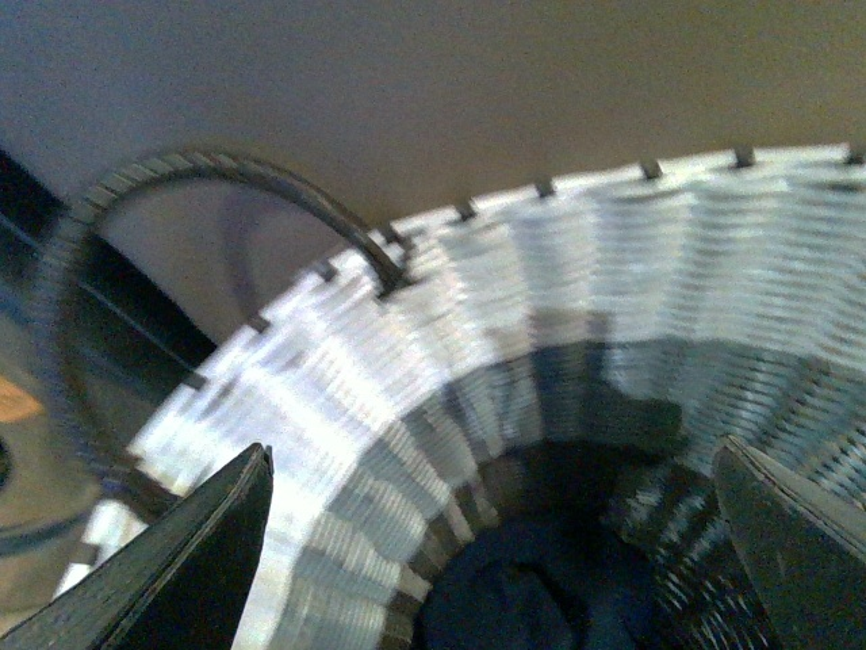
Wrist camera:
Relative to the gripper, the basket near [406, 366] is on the left.
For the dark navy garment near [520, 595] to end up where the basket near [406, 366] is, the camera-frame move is 0.085 metres left, 0.194 metres up and 0.140 metres back.
